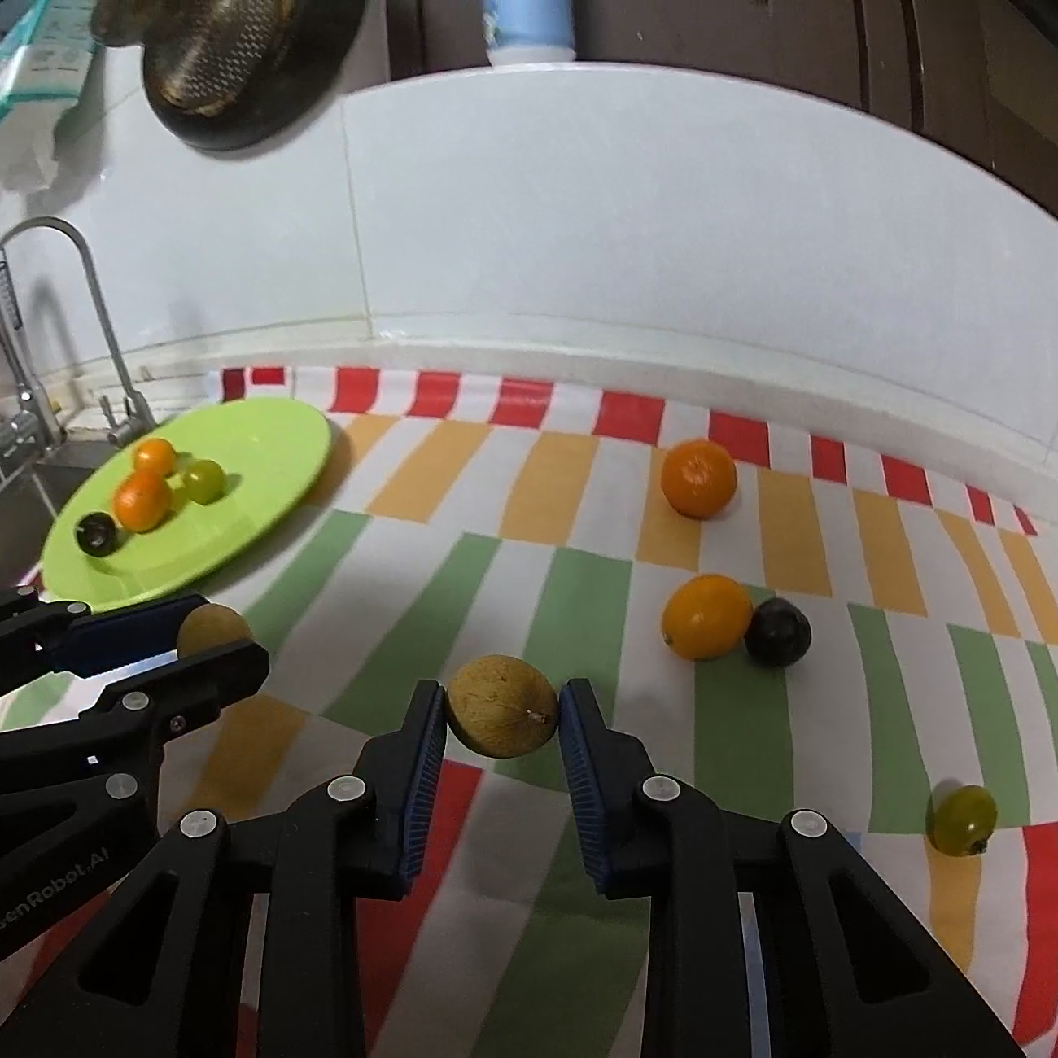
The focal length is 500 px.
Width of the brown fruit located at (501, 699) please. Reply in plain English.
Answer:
From the image, the width of the brown fruit located at (501, 699) is estimated at 2.5 centimetres.
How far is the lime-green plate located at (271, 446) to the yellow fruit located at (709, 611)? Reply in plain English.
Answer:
As the crow flies, the lime-green plate located at (271, 446) to the yellow fruit located at (709, 611) is 28.6 centimetres.
